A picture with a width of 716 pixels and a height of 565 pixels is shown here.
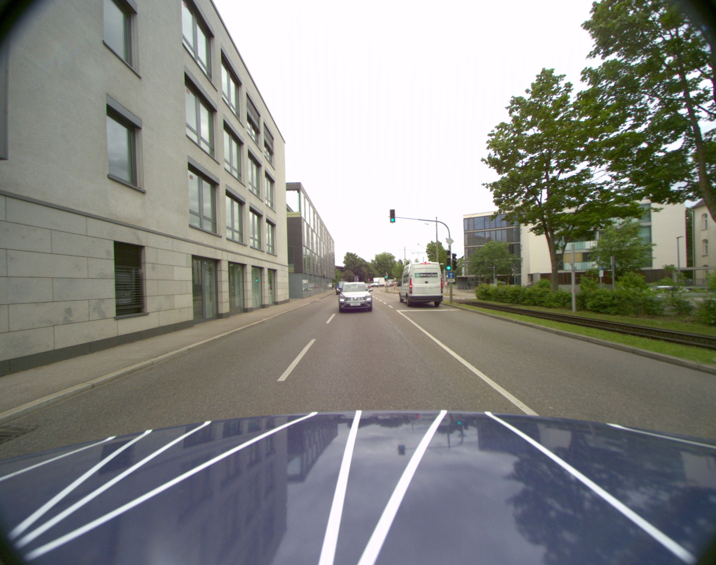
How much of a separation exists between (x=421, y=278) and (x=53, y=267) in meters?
13.7

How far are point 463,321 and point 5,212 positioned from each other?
12807 mm

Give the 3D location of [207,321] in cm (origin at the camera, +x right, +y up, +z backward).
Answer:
(-652, -156, -1076)

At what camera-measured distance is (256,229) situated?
16.8 meters

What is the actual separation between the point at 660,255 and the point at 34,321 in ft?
162

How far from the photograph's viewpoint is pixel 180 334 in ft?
29.0

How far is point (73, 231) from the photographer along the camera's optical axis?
5.64 meters

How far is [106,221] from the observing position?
641 cm

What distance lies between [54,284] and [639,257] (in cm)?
4219

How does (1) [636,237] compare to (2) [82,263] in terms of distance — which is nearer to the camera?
(2) [82,263]

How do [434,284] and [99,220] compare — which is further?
[434,284]

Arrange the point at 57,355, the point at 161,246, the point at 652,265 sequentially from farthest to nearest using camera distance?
the point at 652,265 → the point at 161,246 → the point at 57,355

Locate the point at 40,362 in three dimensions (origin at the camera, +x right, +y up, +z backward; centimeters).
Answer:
(-634, -154, -499)

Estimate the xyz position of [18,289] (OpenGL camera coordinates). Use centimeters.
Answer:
(-639, -8, -471)

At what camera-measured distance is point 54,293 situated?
5.27 meters

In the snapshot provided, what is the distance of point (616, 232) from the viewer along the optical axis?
26.7 meters

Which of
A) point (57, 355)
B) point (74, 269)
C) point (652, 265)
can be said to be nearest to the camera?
point (57, 355)

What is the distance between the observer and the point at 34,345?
194 inches

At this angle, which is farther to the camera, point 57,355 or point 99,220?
point 99,220

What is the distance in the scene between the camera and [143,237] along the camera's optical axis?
7472 mm

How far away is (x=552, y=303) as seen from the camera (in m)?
13.3

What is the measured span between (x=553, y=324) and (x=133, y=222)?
48.2ft

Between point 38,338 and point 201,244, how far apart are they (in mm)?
5941
